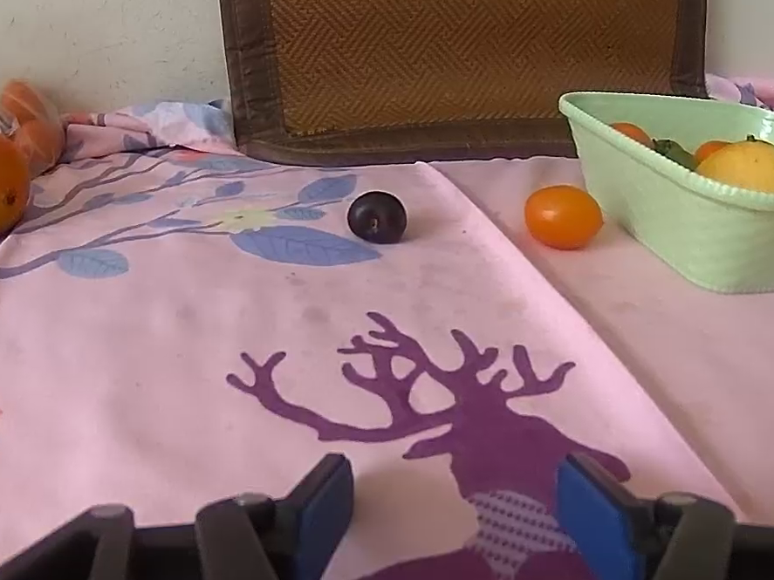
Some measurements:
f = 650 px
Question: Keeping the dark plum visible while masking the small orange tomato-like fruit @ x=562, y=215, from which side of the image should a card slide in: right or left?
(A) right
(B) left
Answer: (A) right

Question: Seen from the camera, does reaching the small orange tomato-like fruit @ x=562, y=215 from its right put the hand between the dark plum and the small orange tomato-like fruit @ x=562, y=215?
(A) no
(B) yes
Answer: (A) no

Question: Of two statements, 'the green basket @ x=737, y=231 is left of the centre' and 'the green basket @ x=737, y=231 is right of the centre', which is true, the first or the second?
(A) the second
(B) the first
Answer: (A) the second

